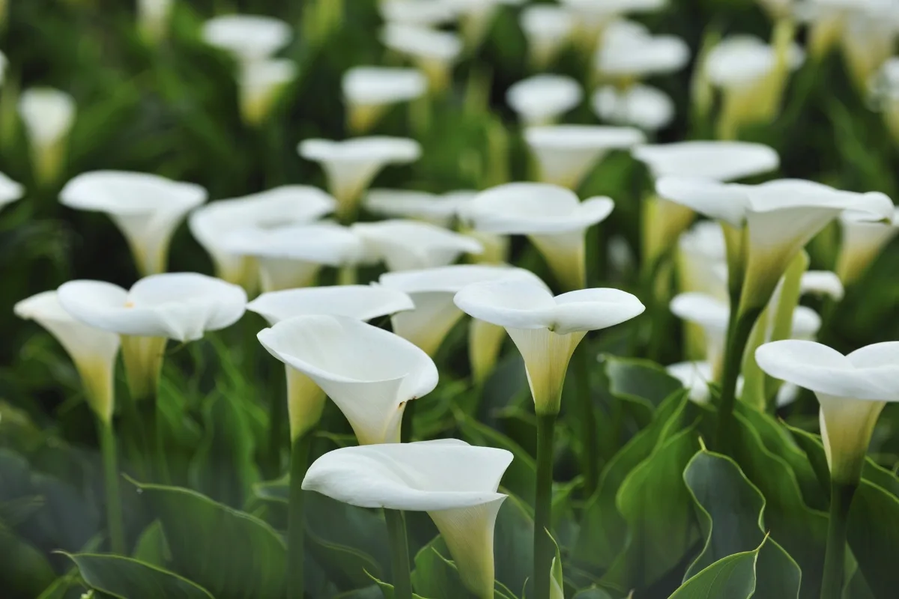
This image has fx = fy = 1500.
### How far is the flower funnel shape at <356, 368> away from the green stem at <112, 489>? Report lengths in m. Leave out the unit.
0.270

